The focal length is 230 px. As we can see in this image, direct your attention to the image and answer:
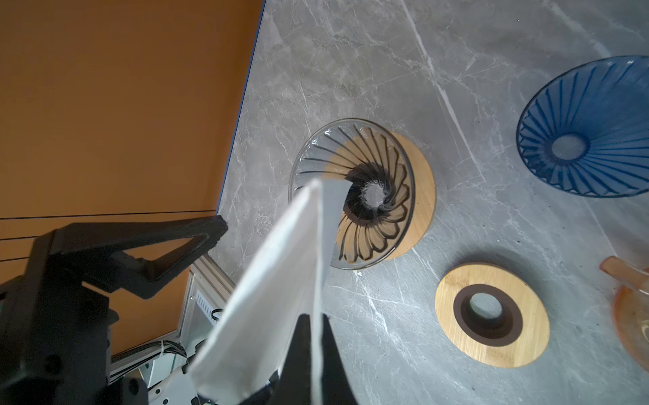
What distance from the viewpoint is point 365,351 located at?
35.1 cm

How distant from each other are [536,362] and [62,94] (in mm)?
727

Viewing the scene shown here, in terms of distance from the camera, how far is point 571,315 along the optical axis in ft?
0.743

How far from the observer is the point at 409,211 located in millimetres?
148

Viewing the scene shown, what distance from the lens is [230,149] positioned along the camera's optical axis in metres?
0.573

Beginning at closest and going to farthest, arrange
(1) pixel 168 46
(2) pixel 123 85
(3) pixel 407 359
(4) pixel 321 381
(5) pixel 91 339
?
(4) pixel 321 381 → (5) pixel 91 339 → (3) pixel 407 359 → (2) pixel 123 85 → (1) pixel 168 46

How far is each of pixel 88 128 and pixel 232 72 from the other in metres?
0.300

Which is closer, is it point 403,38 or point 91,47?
point 403,38

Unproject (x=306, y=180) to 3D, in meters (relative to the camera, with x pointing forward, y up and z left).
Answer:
(0.213, 0.014, 0.010)

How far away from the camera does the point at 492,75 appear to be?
0.266m

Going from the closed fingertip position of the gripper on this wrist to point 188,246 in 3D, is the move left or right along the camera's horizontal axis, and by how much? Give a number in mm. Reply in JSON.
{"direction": "left", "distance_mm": 87}

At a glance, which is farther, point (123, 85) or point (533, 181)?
point (123, 85)

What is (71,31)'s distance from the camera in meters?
0.350

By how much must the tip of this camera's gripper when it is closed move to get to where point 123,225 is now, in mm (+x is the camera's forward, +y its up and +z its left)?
(36, 34, 109)

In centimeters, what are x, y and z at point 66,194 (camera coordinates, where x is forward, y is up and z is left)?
(41.2, 0.2, 45.4)

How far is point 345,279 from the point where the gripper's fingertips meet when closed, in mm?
294

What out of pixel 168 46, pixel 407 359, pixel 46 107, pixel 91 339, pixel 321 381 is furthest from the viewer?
pixel 168 46

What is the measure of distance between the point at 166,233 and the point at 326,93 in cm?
34.5

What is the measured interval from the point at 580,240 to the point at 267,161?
460 mm

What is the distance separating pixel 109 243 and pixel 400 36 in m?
0.392

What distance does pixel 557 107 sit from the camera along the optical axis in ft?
0.652

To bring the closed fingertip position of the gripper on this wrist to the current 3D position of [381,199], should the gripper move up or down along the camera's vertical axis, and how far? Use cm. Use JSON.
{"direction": "up", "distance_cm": 4.7}

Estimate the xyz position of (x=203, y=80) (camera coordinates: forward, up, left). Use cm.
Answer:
(51.1, 24.3, 25.2)

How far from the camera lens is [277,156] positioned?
468 millimetres

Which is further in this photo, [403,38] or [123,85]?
[123,85]

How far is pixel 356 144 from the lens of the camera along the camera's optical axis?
0.641 ft

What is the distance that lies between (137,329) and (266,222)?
49.3 centimetres
